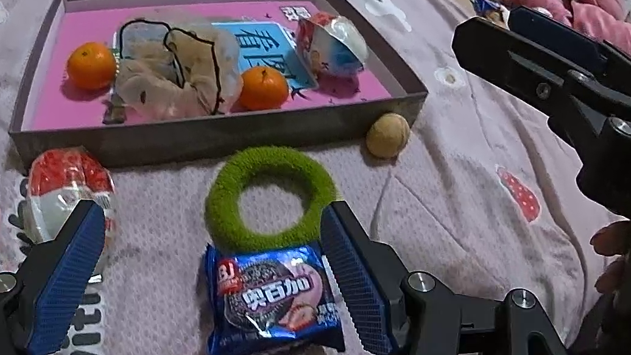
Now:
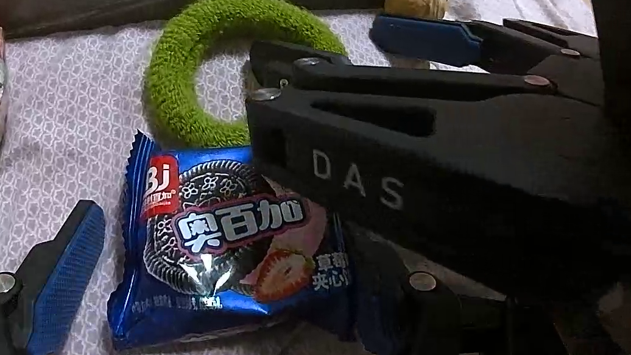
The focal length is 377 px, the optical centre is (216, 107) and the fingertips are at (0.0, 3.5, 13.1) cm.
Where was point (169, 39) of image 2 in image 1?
[222, 181]
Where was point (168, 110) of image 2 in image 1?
[225, 227]
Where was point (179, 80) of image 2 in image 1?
[231, 208]
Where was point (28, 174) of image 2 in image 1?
[132, 266]
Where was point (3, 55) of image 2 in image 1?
[114, 190]
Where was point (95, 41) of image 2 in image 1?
[166, 175]
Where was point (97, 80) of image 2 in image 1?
[172, 204]
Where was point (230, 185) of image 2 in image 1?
[268, 272]
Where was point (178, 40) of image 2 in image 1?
[228, 182]
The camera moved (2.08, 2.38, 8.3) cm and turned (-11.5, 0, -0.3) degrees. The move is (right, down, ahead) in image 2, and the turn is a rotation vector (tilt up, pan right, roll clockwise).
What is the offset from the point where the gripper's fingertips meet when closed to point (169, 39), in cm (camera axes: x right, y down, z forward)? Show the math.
Same point in image 1: (222, 181)
Lens distortion: small
Without the rotation = (222, 181) rotated by (11.5, 0, 0.3) degrees = (222, 104)
Shift in y = 104 - 39 = 65 px
Pixels from centre = 104 - 107 = -3 px
Depth = (focal length · move down - pixels from centre · move ahead) / shift = (377 · 2.38 - (-3) · 8.3) / 65 = (897.26 - (-24.9)) / 65 = 922.16 / 65 = 14.2 cm
Right of the camera = (x - centre x) · depth / focal length = (169 - 216) · 14.2 / 377 = -1.8 cm
Down from the camera = (y - centre y) · depth / focal length = (39 - 107) · 14.2 / 377 = -2.6 cm
Offset = (right, down, depth) - fingertips = (-1.8, -2.6, 14.2) - (0.0, 3.5, 13.1) = (-1.8, -6.1, 1.1) cm
Between the fingers? no
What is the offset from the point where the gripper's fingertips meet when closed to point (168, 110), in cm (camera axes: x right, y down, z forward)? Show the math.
Same point in image 1: (225, 227)
Lens distortion: small
Without the rotation = (225, 227) rotated by (11.5, 0, 0.3) degrees = (224, 148)
Shift in x = 224 - 168 = 56 px
Pixels from centre = 224 - 216 = 8 px
Depth = (focal length · move right - pixels from centre · move ahead) / shift = (377 · 2.08 - 8 · 8.3) / 56 = (784.16 - 66.4) / 56 = 717.76 / 56 = 12.8 cm
Right of the camera = (x - centre x) · depth / focal length = (168 - 216) · 12.8 / 377 = -1.6 cm
Down from the camera = (y - centre y) · depth / focal length = (110 - 107) · 12.8 / 377 = 0.1 cm
Offset = (right, down, depth) - fingertips = (-1.6, 0.1, 12.8) - (0.0, 3.5, 13.1) = (-1.6, -3.4, -0.3) cm
Between the fingers? no
